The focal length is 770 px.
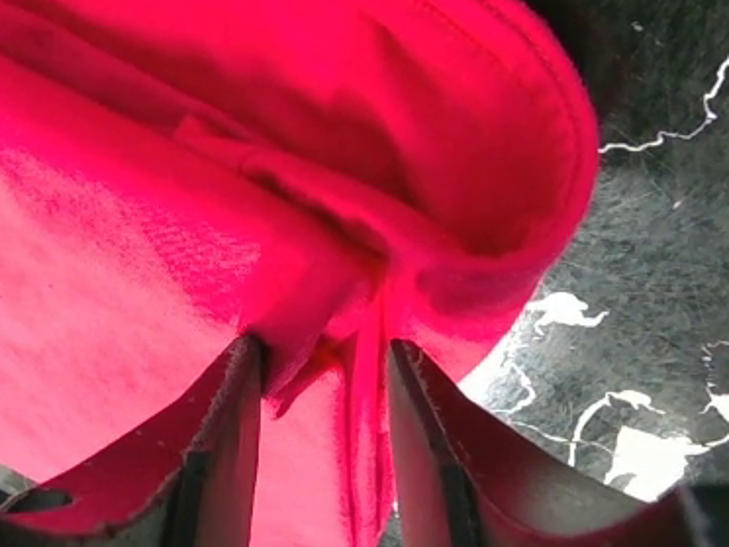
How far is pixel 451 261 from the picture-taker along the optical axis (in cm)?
14.1

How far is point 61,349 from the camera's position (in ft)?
0.73

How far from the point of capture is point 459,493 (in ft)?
0.26

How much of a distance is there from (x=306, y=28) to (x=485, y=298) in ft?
0.20

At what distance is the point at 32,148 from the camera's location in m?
0.16

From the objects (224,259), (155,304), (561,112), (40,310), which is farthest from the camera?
(40,310)

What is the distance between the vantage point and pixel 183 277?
0.16 metres

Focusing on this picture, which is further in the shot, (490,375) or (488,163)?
(490,375)

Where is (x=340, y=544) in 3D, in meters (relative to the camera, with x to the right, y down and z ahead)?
(-0.008, 0.085, 0.244)

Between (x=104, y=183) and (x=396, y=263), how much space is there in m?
0.06

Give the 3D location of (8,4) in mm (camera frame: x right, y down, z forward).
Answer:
(-78, -59, 163)

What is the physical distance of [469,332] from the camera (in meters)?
0.15

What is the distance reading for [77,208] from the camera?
0.532ft

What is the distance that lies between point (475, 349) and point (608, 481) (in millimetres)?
71

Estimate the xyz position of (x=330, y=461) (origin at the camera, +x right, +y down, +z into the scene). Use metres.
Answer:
(-0.009, 0.049, 0.200)

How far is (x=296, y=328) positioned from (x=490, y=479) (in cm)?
7.8

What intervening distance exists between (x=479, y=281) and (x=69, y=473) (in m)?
0.08

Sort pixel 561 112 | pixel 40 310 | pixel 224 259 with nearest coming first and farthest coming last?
pixel 561 112 < pixel 224 259 < pixel 40 310

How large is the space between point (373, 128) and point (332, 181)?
1.3cm

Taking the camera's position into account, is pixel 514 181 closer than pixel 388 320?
Yes

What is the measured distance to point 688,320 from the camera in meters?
0.16

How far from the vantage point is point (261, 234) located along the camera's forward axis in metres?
0.15

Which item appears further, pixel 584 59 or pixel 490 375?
pixel 490 375
